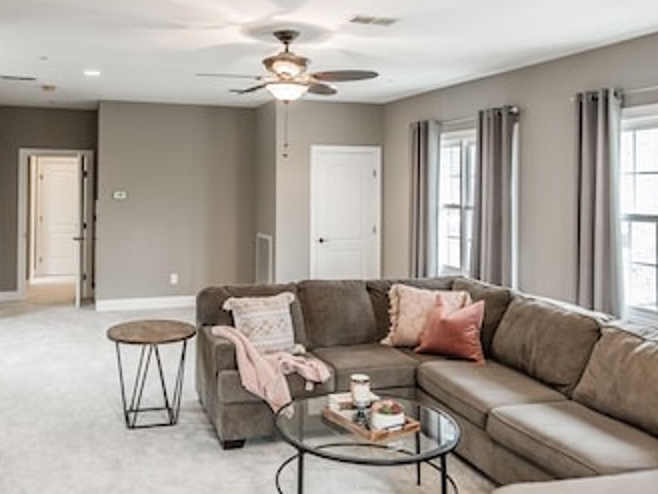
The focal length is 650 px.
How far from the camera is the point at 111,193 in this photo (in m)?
7.82

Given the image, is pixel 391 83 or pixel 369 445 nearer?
pixel 369 445

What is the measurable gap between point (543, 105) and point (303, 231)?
3362 mm

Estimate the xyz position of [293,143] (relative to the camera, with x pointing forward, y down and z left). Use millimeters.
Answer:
(7664, -1248, 435)

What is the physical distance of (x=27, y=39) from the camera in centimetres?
438

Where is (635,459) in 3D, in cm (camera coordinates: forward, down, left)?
(289, 86, -126)

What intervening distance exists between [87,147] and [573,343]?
6.96 meters

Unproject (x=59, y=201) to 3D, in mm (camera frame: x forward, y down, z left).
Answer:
(10855, -792, 4611)

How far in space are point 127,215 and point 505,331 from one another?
206 inches

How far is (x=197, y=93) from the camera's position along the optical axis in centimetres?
707

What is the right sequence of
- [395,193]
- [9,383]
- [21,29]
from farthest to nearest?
1. [395,193]
2. [9,383]
3. [21,29]

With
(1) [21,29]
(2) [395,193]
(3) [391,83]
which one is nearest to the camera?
(1) [21,29]

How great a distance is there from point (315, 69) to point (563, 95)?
6.81 feet

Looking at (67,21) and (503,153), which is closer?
(67,21)

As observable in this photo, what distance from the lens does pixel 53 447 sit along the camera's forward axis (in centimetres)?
397

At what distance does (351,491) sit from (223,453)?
0.85m

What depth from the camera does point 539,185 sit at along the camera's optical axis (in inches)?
214

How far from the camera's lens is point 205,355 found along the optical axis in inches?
171

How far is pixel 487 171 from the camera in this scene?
5.88 m

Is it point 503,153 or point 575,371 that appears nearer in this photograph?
point 575,371

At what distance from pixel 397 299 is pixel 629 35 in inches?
94.5

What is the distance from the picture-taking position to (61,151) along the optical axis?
27.9 feet

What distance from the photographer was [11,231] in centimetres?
841
